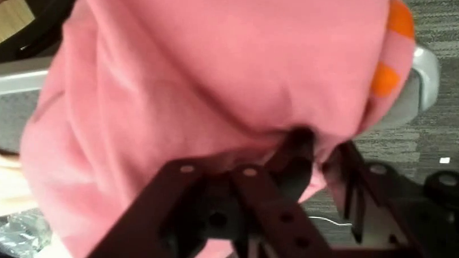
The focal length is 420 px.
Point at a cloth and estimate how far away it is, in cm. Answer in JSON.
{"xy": [239, 27], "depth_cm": 13.1}
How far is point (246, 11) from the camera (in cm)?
13.0
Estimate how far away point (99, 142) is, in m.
0.140
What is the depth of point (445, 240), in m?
0.089
